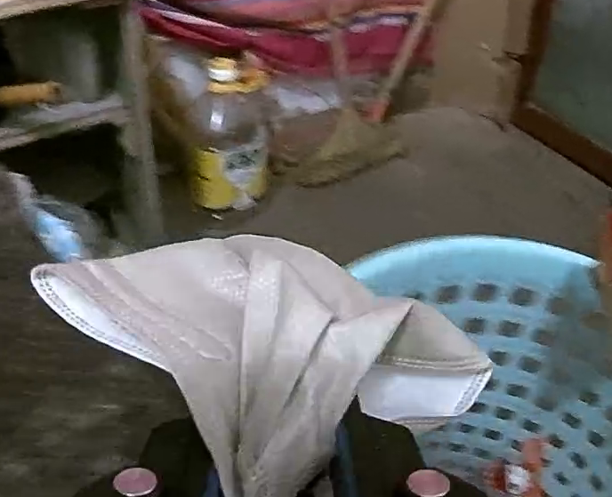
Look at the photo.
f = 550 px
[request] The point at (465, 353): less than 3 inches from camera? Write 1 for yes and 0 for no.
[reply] 0
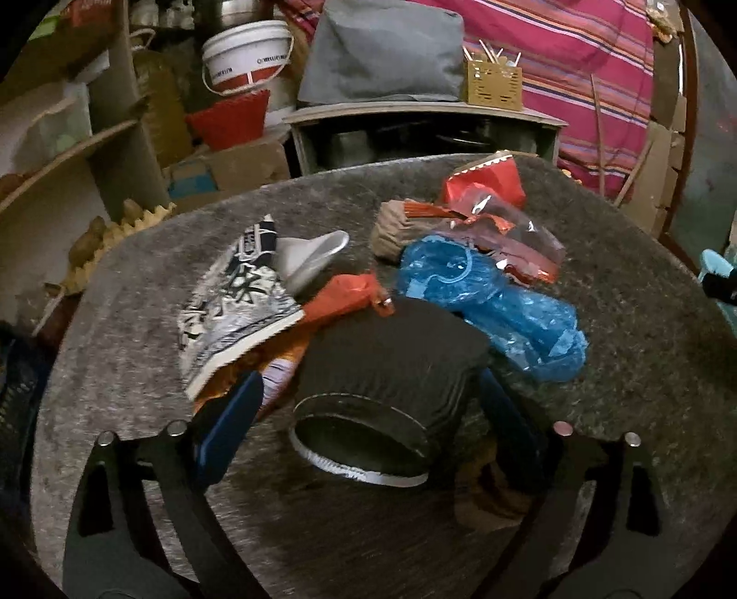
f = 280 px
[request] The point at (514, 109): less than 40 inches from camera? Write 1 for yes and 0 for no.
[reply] 1
